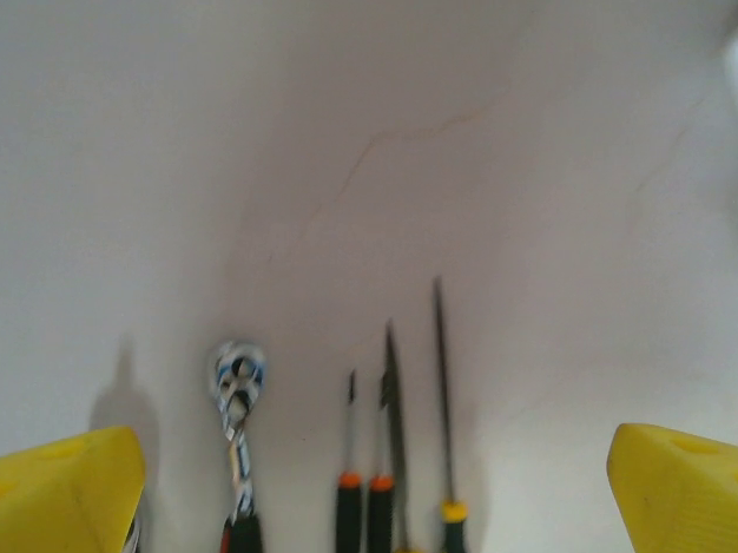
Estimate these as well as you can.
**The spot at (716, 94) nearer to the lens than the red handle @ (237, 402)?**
No.

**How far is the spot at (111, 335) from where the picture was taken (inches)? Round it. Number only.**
9

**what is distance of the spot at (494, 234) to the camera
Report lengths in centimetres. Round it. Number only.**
26

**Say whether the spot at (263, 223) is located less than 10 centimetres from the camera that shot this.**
No.

